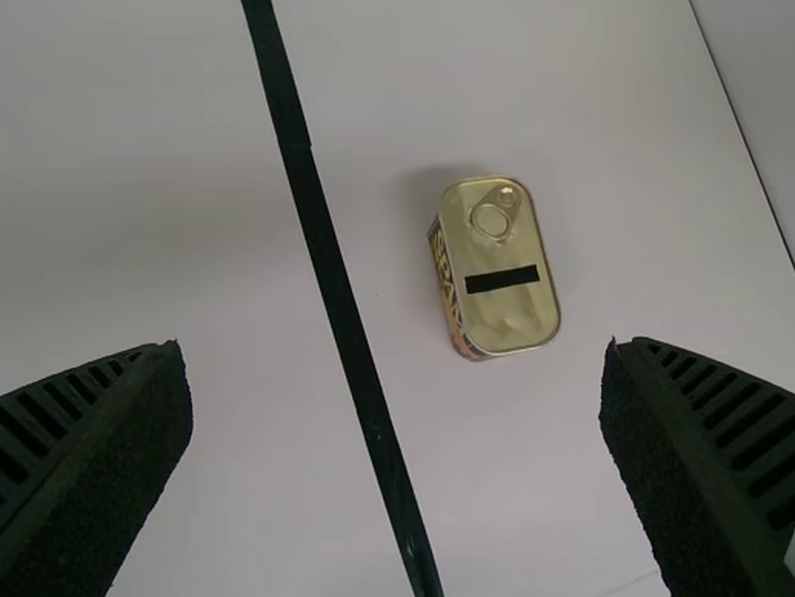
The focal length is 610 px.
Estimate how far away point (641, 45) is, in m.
0.434
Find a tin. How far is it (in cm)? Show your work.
Pixel: (485, 237)
Edges: (469, 178), (512, 352)
Size in the image = sqrt((512 - 469)^2 + (352 - 178)^2) = 179 px
Physical size ≈ 10.0 cm
Distance = focal length * physical size / size in the image = 610 * 10.0 / 179 = 34.1 cm
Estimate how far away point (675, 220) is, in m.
0.412
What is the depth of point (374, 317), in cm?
36.3
